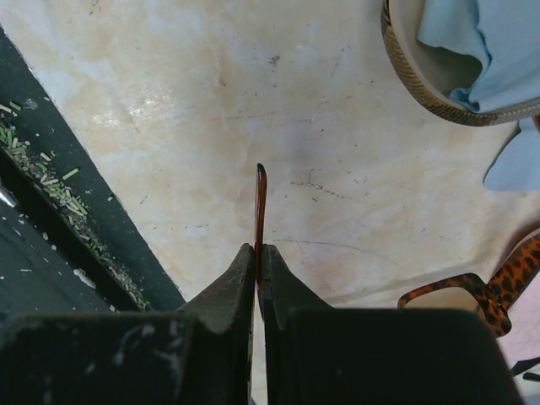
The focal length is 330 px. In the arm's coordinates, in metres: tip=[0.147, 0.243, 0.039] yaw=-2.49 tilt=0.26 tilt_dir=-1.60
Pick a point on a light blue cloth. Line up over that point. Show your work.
Light blue cloth: at (495, 31)
Spot straight below the gripper: (252, 209)
Error right in the image ≈ 0.064 m
Error up in the image ≈ 0.090 m
Image right, in the arm's axes = (cos(yaw), sin(yaw)) = (cos(-2.49), sin(-2.49)) = (-0.795, -0.606)
Image up, in the arm's axes = (-sin(yaw), cos(yaw)) = (0.606, -0.795)
Move = error right * image right + error up * image up = 0.064 * (-0.795, -0.606) + 0.090 * (0.606, -0.795) = (0.004, -0.110) m
Goal = tip + move = (0.147, 0.243) + (0.004, -0.110) = (0.151, 0.133) m
Distance to move = sqrt(0.004^2 + (-0.110)^2) = 0.110 m
Already lined up (within 0.02 m)? 0.110 >= 0.02, so no
